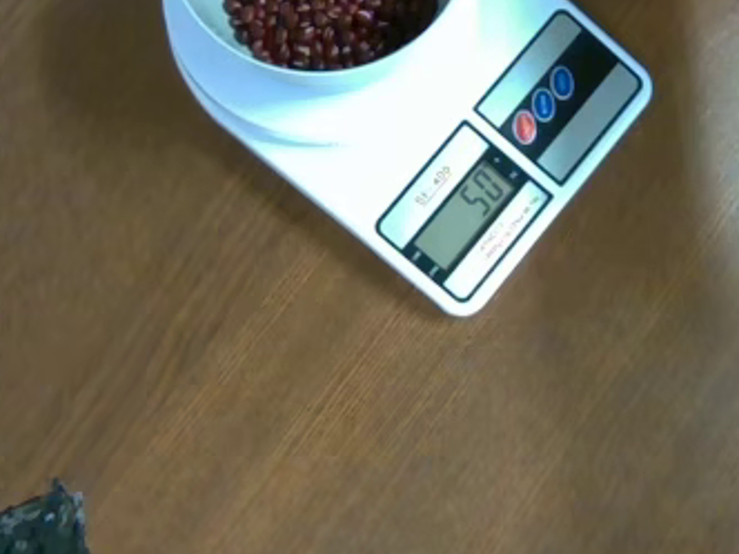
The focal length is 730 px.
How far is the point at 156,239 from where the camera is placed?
36.1cm

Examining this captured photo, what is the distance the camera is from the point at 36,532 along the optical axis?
0.087 metres

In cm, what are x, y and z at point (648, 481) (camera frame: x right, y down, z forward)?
(13.3, 9.8, 33.2)

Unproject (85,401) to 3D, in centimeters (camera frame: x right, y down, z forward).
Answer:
(-13.2, 5.9, 35.1)

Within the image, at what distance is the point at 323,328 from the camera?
35.0cm

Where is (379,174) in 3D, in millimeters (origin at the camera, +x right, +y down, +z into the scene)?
(5, -47, 335)

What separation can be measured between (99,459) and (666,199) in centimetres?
30.1

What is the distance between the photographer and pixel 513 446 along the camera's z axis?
0.337m

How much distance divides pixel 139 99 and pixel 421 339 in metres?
0.184

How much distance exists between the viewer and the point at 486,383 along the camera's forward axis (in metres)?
0.342

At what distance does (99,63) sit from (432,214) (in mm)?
186

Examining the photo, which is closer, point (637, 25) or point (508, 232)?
point (508, 232)

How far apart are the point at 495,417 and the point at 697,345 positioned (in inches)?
4.15

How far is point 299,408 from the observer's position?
345mm

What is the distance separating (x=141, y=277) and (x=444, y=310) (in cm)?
14.6

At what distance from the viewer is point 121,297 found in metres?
0.357

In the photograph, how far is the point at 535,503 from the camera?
333 millimetres

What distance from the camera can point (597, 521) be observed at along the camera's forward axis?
1.084ft

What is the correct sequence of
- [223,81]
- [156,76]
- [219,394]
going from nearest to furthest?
1. [223,81]
2. [219,394]
3. [156,76]

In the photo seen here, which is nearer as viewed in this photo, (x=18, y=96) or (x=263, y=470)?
(x=263, y=470)

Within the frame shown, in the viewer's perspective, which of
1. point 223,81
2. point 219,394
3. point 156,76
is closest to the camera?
point 223,81

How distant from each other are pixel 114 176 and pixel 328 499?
18.8 cm

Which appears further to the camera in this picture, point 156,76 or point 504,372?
point 156,76
